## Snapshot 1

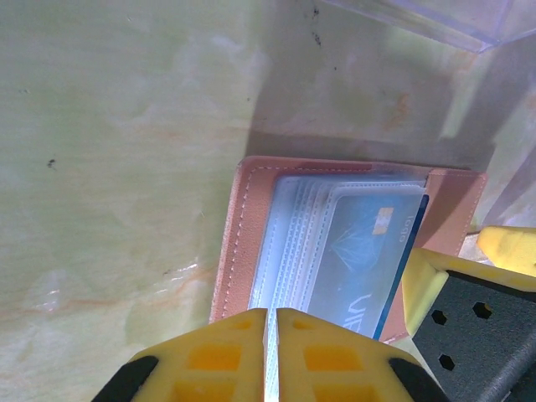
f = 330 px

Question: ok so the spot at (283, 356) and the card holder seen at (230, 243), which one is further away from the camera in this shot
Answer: The card holder seen at (230, 243)

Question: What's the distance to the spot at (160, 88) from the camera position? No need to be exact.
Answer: 79 millimetres

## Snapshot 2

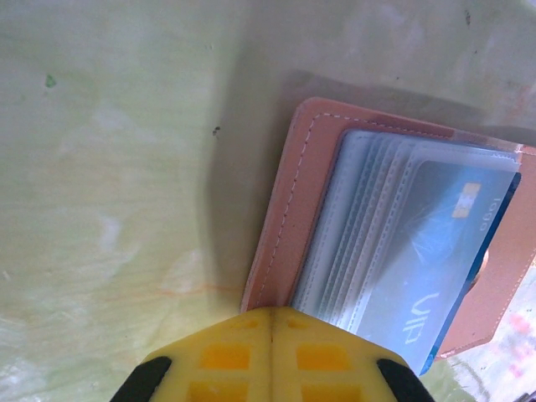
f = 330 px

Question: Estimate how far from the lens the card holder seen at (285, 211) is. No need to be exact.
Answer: 80 millimetres

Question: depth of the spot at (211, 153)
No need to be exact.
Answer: 68 millimetres

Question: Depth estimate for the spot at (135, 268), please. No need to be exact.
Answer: 69 millimetres

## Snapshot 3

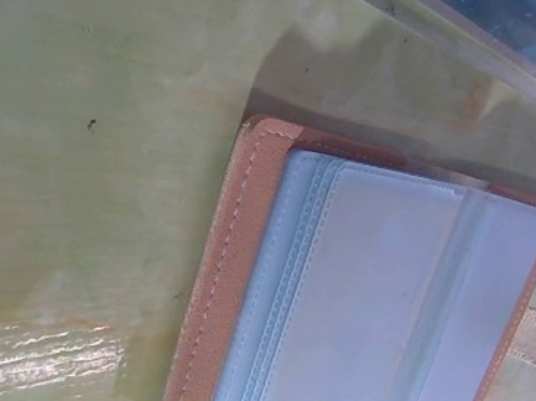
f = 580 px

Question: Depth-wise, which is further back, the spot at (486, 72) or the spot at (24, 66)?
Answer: The spot at (486, 72)

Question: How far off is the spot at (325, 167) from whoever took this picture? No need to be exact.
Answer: 126 millimetres

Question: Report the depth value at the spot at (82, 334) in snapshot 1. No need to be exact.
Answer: 92 millimetres

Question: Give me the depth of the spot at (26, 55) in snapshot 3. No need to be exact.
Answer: 88 millimetres

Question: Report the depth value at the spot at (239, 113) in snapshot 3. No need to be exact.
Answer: 120 millimetres

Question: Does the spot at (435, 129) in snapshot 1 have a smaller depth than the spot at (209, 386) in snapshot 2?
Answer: No

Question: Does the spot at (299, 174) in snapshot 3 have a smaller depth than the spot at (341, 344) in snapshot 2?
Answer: No

